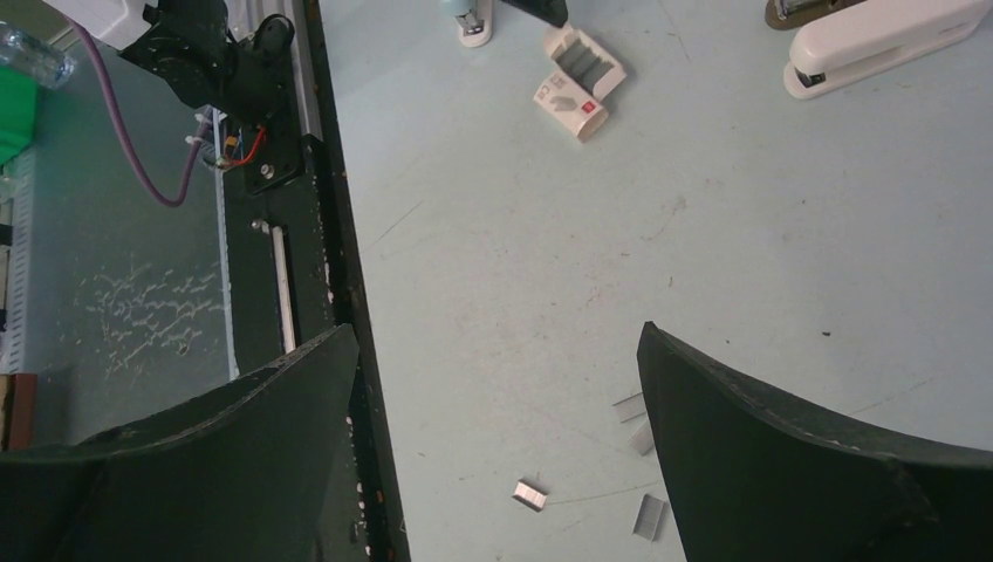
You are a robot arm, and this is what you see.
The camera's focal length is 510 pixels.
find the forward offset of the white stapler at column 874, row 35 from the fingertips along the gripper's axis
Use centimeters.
21.2 cm
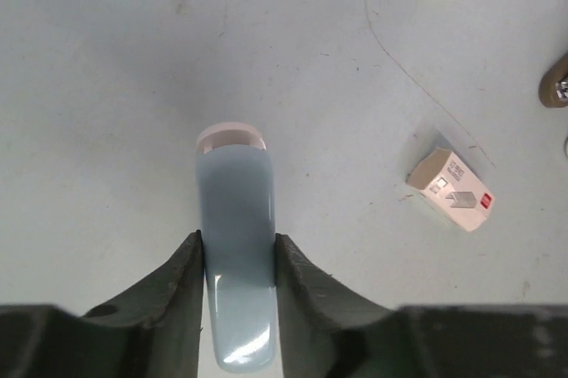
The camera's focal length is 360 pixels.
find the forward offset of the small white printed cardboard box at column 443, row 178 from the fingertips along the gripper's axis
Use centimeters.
6.4 cm
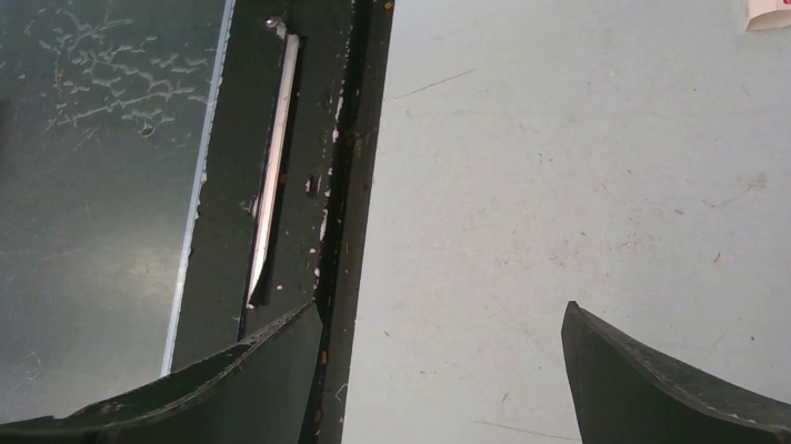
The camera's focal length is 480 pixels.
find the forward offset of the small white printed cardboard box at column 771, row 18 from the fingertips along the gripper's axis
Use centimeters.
23.7 cm
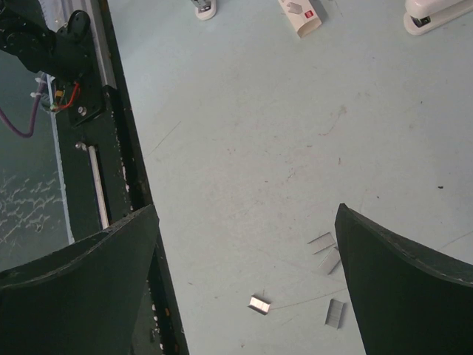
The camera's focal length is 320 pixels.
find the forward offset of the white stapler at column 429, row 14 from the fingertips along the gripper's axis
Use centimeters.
22.3 cm
